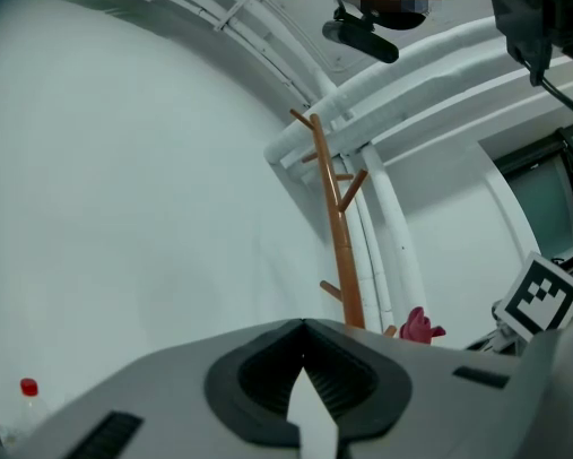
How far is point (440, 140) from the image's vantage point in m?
0.732

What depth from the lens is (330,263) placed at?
107.0cm

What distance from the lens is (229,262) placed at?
59.3cm

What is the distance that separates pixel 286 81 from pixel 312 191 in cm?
89.9

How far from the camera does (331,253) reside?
110.3 centimetres

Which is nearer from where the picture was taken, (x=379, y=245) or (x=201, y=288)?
(x=201, y=288)

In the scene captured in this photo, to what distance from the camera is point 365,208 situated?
77.4 centimetres

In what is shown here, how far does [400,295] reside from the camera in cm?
61.5

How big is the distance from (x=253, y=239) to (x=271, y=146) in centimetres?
58.1

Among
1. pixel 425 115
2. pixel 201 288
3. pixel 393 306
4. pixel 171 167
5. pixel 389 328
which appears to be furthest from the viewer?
pixel 425 115

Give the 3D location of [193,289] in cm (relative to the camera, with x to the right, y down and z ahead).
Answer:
(-28.0, 17.8, 46.5)

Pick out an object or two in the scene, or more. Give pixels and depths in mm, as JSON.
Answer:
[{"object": "pole", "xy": [337, 232], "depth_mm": 310}, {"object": "cloth", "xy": [420, 326], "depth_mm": 138}]

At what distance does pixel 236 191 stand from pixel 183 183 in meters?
0.233

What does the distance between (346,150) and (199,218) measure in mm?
834

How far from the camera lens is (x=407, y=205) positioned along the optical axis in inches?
32.05

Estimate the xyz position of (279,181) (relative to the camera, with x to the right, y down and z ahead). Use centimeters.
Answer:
(-4.3, -29.2, 101.8)

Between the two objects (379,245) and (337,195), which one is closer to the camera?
(337,195)

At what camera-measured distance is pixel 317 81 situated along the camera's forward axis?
0.926m
